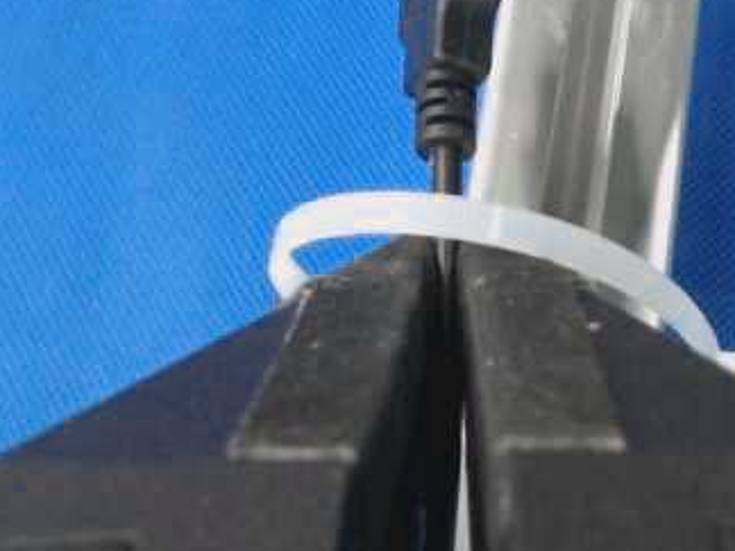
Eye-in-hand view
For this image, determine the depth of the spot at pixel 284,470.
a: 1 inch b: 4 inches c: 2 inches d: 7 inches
b
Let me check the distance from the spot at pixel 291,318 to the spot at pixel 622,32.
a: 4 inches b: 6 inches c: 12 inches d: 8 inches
a
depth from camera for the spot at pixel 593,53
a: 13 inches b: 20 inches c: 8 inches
c
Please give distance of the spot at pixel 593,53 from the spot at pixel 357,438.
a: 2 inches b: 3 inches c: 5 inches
c
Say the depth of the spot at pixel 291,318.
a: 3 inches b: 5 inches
b
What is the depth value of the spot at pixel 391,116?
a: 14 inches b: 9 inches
b
